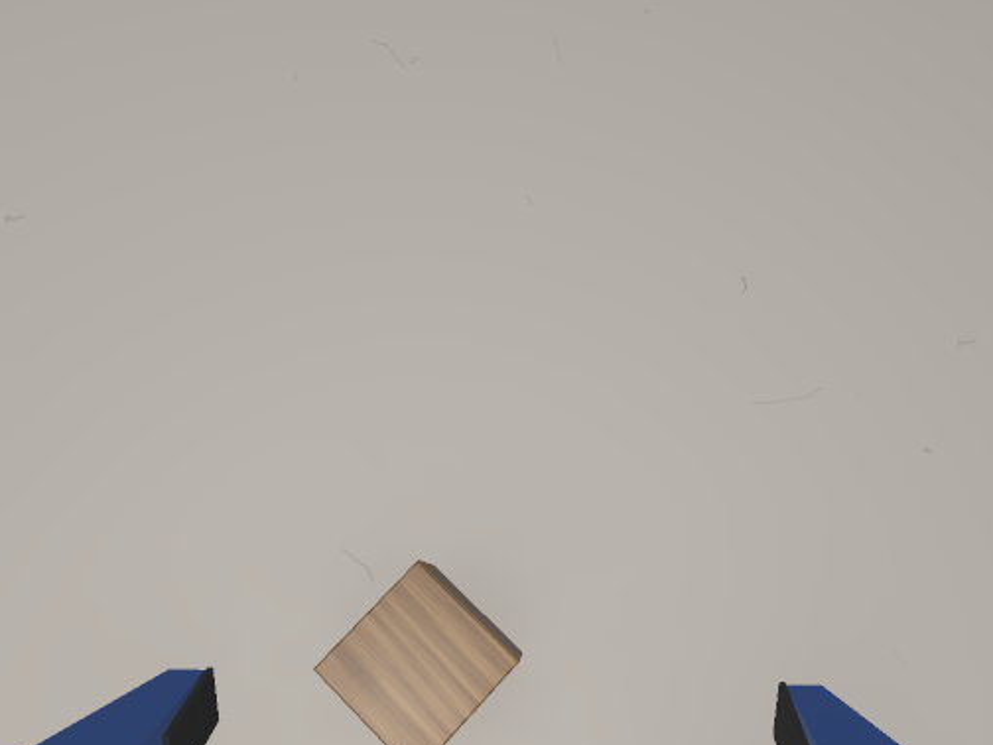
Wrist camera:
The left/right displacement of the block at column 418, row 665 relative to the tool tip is 13 millimeters left.
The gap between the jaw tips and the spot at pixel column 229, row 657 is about 56 millimeters.
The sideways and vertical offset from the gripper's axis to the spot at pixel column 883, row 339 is 81 millimeters right and 51 millimeters up.
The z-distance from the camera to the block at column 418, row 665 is 141 millimeters.
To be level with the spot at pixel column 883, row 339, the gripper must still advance 55 millimeters.
